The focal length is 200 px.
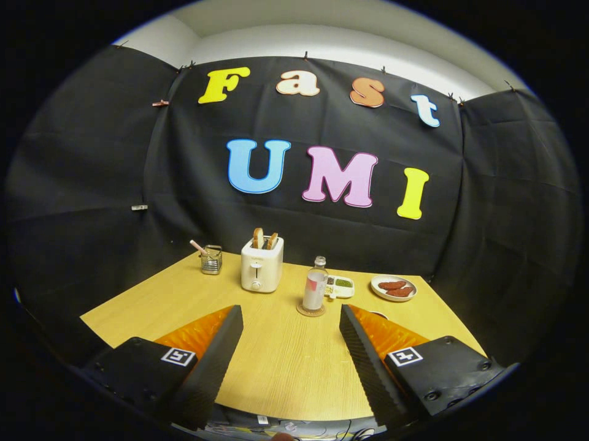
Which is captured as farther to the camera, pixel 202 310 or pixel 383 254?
pixel 383 254

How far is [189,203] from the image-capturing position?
95.2 centimetres

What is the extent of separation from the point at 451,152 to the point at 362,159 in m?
0.641

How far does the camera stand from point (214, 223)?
3.166 ft

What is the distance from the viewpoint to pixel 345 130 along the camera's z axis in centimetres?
88.4

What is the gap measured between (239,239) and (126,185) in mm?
720

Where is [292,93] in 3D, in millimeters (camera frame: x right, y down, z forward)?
(-10, -766, 849)

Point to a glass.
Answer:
(211, 259)

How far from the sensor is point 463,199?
0.884 metres

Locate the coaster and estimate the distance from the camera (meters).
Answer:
[310,313], 0.527 meters

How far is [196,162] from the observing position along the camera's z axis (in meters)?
0.909

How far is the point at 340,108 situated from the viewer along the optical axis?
2.825 feet

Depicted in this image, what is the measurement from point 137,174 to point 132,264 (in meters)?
0.569

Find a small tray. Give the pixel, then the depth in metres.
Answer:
(341, 286), 0.696 metres

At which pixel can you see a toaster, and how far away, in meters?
(262, 267), 0.602 meters

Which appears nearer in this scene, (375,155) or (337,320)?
(337,320)

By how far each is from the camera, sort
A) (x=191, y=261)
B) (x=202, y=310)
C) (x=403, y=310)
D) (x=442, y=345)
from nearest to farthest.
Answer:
(x=442, y=345), (x=202, y=310), (x=403, y=310), (x=191, y=261)

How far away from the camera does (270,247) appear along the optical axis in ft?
2.179

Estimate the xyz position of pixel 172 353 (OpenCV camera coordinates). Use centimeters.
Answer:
(-5.7, 7.0, 5.9)

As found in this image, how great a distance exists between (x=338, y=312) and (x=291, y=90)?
3.808ft

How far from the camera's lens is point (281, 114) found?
0.874 metres

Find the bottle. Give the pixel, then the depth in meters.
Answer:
(315,286), 0.520 meters
